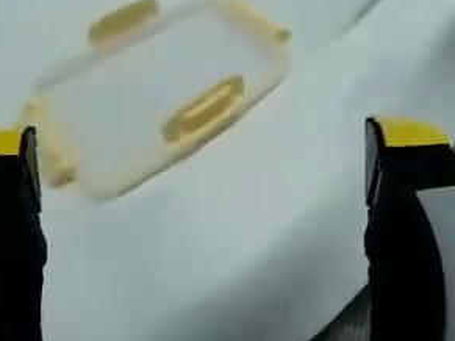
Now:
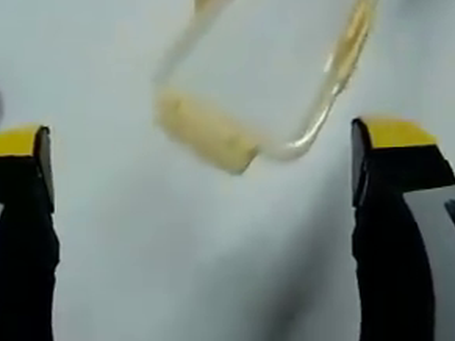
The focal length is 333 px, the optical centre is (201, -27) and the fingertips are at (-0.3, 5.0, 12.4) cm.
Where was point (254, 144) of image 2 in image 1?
[68, 168]
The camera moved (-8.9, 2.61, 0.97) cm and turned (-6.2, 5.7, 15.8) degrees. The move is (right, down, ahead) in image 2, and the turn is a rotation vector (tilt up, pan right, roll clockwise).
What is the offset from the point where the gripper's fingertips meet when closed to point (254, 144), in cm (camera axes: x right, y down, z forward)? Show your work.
In image 1: (68, 168)
Lens distortion: too large to triangulate
Depth by eye ≈ 16.5 cm
Right of the camera ≈ 2.9 cm
Down from the camera ≈ 9.4 cm
From the fingertips = (right, down, depth) - fingertips = (2.9, 9.4, 16.5) - (-0.3, 5.0, 12.4) = (3.2, 4.4, 4.1) cm
Between the fingers? no
